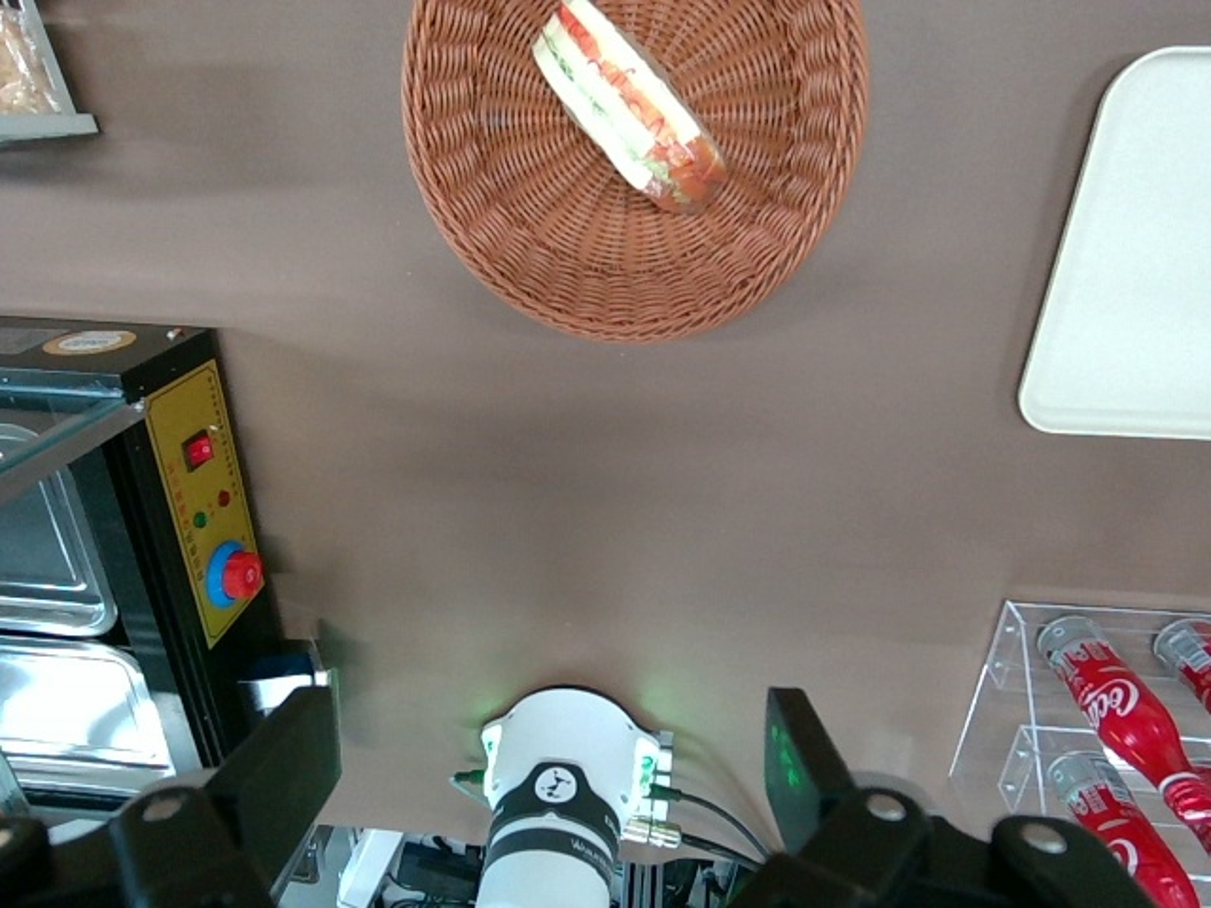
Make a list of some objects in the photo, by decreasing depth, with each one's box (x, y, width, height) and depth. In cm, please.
clear plastic container: [950, 602, 261, 304]; 71.9 cm
red soda bottle: [1048, 753, 152, 155]; 57.3 cm
black and yellow machine: [0, 318, 284, 492]; 56.8 cm
red soda bottle: [1037, 617, 174, 236]; 55.1 cm
white rectangular tray: [1020, 47, 191, 392]; 54.9 cm
round wicker basket: [403, 0, 464, 342]; 53.3 cm
wrapped sandwich: [534, 0, 193, 214]; 41.3 cm

